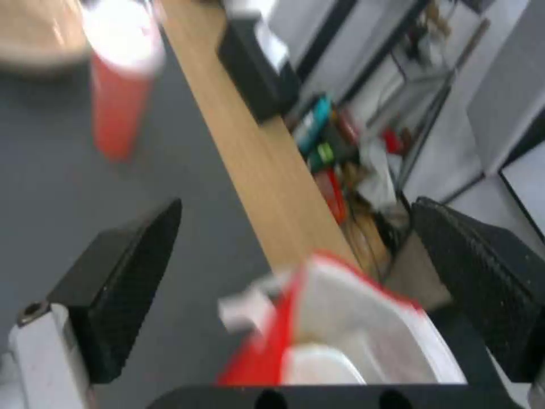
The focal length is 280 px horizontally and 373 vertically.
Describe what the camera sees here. The view is blurry and looks past two black gripper fingers at a dark grey surface with a light wooden border. A red and white open bag or packet sits low in the frame, and a red container with a white top stands at the upper left. Beyond the wooden border there is a cluttered area with many small, colourful items.
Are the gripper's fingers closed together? No, the two fingers are spread wide apart.
depth of the takeout bag at (346,307)
A rough figure will do. Use a full sentence. From where the picture was taken, the takeout bag at (346,307) is about 0.31 meters away.
Along the viewing direction, how far away is the spot at (218,190)? A rough figure will do. Use a full sentence. From the lens, the spot at (218,190) is about 0.57 meters away.
How far away from the viewer does the spot at (118,17) sit? A rough figure will do. Use a full sentence. In camera coordinates, the spot at (118,17) has a depth of 0.34 meters.
In this photo, does the spot at (502,146) lie less than 2 meters from the point the shot was taken from? (Y/N) Y.
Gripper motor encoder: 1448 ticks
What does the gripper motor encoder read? 1448 ticks.
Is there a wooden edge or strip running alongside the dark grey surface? Yes, a light wooden strip runs along the edge of the grey surface.
